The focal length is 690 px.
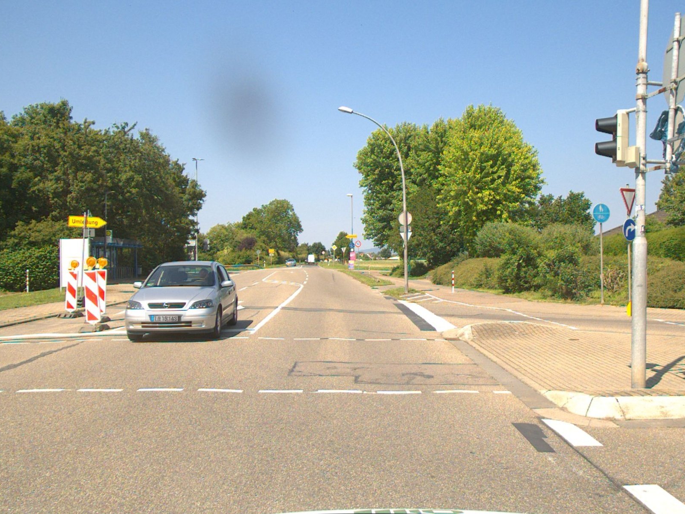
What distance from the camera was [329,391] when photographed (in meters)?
7.92

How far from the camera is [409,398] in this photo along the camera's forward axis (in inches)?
303

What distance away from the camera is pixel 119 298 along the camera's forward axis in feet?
91.6

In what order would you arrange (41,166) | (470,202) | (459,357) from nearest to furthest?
(459,357) < (41,166) < (470,202)

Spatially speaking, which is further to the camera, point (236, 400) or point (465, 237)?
point (465, 237)

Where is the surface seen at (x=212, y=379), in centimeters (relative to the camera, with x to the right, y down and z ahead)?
(-160, 144, 862)

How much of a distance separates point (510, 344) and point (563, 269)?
12.1 metres

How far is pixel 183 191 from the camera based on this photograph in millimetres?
69533

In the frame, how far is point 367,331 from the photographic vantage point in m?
14.4

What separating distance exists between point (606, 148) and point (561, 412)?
3.06m

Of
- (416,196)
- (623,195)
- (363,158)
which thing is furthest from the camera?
(363,158)

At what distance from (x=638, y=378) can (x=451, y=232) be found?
49.8m

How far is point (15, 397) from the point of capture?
757 cm

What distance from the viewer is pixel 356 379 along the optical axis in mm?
8792

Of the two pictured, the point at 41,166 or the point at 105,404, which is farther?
the point at 41,166

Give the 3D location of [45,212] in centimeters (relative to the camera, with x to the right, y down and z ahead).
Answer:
(-1787, -255, 4238)

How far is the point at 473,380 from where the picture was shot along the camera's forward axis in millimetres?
8668

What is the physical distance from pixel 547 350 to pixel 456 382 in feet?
11.6

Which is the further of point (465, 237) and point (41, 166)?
point (465, 237)

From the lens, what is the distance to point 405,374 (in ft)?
30.0

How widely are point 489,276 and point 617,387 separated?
25.7 meters

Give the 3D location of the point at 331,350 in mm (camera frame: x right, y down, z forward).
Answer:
(-181, 1465, 11397)

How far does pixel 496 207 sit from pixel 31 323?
40.1 meters
